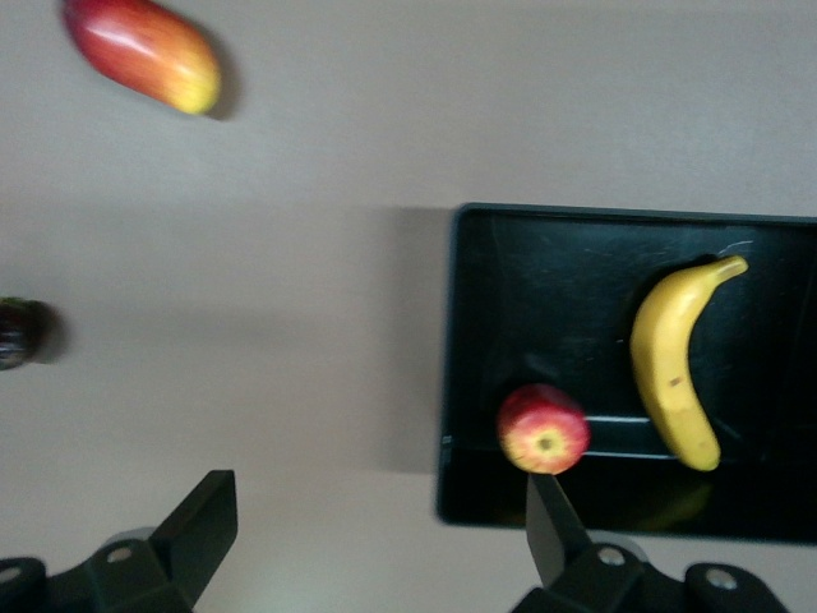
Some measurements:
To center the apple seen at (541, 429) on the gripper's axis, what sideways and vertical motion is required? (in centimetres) right by 11.2 centimetres, down by 5.1 centimetres
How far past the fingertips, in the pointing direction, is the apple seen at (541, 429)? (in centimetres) about 22.4 centimetres
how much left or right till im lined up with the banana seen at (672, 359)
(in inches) right by 8.6 inches
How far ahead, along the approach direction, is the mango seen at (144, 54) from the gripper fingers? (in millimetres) about 202 millimetres
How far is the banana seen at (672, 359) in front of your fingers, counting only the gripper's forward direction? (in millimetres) about 235 millimetres
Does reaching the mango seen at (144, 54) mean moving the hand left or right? left
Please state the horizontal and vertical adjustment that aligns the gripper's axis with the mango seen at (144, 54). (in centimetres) left by 17.9 centimetres, up by 22.7 centimetres
